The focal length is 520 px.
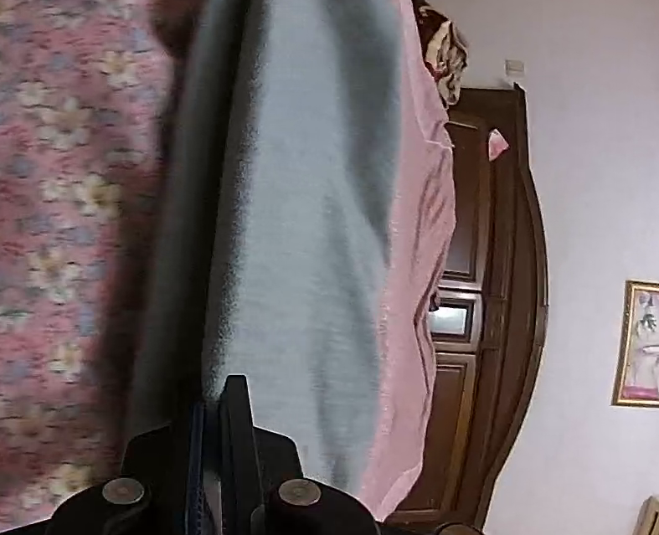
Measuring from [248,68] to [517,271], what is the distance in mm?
2193

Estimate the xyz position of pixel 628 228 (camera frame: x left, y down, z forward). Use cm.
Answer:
(-141.5, -16.8, 207.4)

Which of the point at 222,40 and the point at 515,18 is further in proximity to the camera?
the point at 515,18

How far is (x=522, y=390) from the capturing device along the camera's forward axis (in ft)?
6.767

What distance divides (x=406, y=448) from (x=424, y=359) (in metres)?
0.328

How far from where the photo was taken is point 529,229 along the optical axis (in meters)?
2.149

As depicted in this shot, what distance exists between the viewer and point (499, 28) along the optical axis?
225.3cm

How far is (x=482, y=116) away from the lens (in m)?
2.236

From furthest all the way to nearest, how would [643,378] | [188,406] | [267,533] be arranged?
[643,378] > [188,406] > [267,533]

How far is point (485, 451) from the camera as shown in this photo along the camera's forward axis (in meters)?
2.052

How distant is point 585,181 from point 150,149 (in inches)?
94.80

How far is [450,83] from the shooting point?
2.059 m

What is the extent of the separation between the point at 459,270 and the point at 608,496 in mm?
1293

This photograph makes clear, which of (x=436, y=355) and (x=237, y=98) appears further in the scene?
(x=436, y=355)

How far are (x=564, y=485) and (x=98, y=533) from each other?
2.409 m

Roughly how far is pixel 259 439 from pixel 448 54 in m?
2.173

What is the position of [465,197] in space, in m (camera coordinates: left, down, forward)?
(-0.609, -0.302, 2.186)

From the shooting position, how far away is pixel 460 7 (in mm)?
2289

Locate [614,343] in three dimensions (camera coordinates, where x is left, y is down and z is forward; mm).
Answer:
(-1316, 338, 2036)

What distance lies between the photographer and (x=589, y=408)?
201.5 centimetres

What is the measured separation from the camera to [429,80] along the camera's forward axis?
1828mm

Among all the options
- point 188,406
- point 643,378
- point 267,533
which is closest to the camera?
point 267,533

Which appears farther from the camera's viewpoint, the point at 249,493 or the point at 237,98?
the point at 237,98
